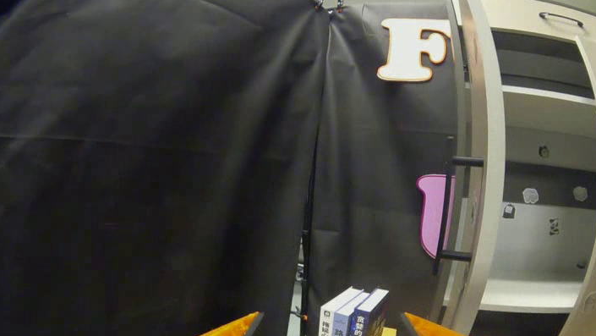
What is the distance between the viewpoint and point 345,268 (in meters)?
0.808

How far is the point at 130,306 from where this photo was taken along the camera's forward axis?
36.1 centimetres

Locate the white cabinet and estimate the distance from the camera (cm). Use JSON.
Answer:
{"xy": [542, 120], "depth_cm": 43.7}

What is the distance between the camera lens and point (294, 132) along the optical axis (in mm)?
741

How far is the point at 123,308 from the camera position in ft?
1.141

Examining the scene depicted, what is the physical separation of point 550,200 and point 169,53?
0.927 m

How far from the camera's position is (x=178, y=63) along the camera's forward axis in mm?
420

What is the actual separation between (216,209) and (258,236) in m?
0.176

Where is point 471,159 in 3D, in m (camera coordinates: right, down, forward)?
(0.148, -0.013, 0.199)

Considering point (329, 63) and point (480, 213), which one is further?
point (329, 63)

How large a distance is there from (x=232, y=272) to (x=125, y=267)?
0.931 feet

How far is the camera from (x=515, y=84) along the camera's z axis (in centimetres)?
54.1

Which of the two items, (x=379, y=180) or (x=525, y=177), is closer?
(x=525, y=177)

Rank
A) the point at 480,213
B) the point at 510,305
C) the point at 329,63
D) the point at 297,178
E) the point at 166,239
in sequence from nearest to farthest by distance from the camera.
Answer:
the point at 480,213
the point at 510,305
the point at 166,239
the point at 297,178
the point at 329,63

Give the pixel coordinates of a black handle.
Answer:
(451, 208)

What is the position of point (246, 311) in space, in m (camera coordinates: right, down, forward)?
(-0.154, 0.432, 0.632)

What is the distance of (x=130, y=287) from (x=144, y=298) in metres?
0.043

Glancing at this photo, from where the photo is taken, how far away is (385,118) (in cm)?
77.6

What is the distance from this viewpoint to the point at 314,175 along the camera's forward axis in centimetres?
81.5
